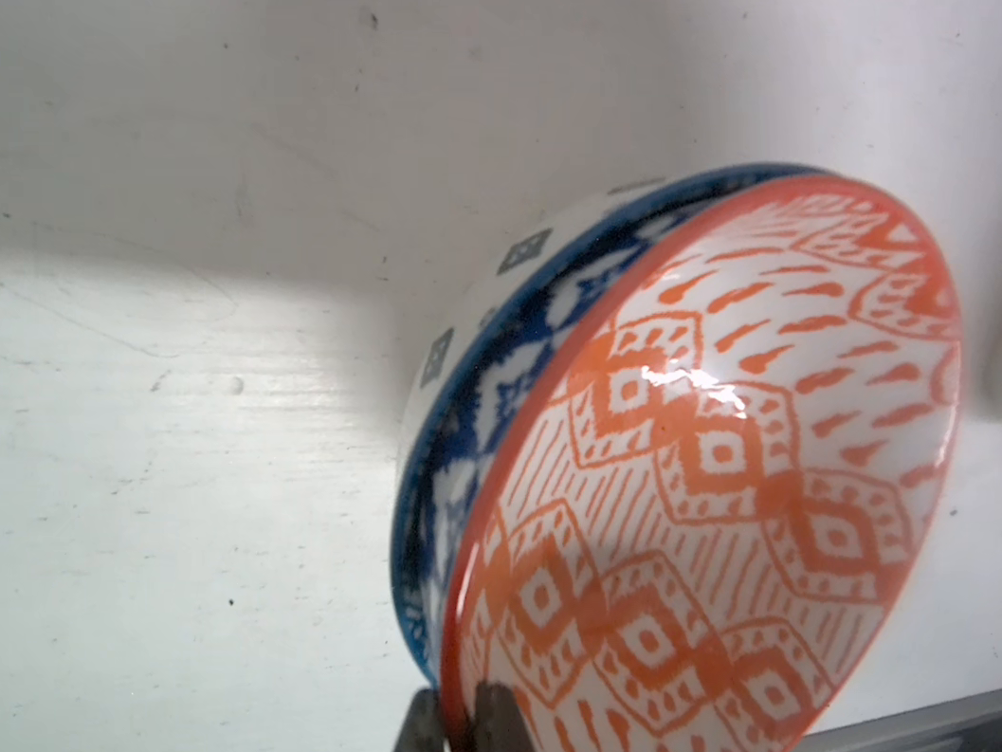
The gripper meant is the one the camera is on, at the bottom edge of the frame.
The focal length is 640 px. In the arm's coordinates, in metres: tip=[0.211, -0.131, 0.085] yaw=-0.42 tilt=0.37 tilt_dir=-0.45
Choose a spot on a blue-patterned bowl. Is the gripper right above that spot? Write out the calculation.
Blue-patterned bowl: at (485, 384)
Going straight down, the gripper lands at: (358, 434)
Gap right in the picture ≈ 0.007 m
Gap up in the picture ≈ 0.047 m
Picture right, in the arm's axes = (cos(yaw), sin(yaw)) = (cos(-0.42), sin(-0.42)) = (0.913, -0.408)
Picture up, in the arm's axes = (-sin(yaw), cos(yaw)) = (0.408, 0.913)
Move = gap right * picture right + gap up * picture up = 0.007 * (0.913, -0.408) + 0.047 * (0.408, 0.913) = (0.026, 0.040) m
Goal = tip + move = (0.211, -0.131) + (0.026, 0.040) = (0.237, -0.091) m
Length of the move = sqrt(0.026^2 + 0.040^2) = 0.048 m
Lined up (within 0.02 m)? 0.048 >= 0.02, so no
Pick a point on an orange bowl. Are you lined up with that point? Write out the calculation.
Orange bowl: at (701, 504)
Going straight down, the gripper lands at: (358, 434)
Gap right in the picture ≈ 0.073 m
Gap up in the picture ≈ -0.011 m
Picture right, in the arm's axes = (cos(yaw), sin(yaw)) = (cos(-0.42), sin(-0.42)) = (0.913, -0.408)
Picture up, in the arm's axes = (-sin(yaw), cos(yaw)) = (0.408, 0.913)
Move = gap right * picture right + gap up * picture up = 0.073 * (0.913, -0.408) + (-0.011) * (0.408, 0.913) = (0.062, -0.040) m
Goal = tip + move = (0.211, -0.131) + (0.062, -0.040) = (0.273, -0.171) m
Length of the move = sqrt(0.062^2 + (-0.040)^2) = 0.074 m
Lined up (within 0.02 m)? 0.074 >= 0.02, so no
